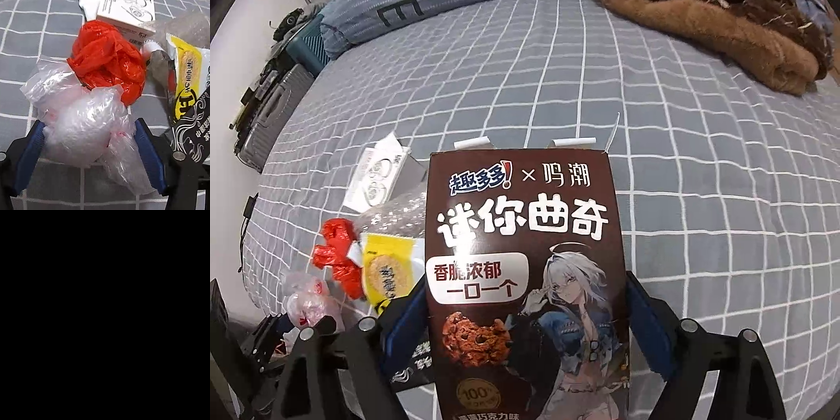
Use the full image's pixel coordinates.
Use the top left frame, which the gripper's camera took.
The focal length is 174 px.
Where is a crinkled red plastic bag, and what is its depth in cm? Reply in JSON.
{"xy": [108, 66], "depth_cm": 14.7}
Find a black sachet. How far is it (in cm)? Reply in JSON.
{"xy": [203, 125], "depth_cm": 15.2}
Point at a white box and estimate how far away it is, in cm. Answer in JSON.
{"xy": [127, 12], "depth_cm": 18.6}
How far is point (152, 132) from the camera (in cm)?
15.7
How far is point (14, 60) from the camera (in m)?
0.179
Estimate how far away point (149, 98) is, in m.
0.178
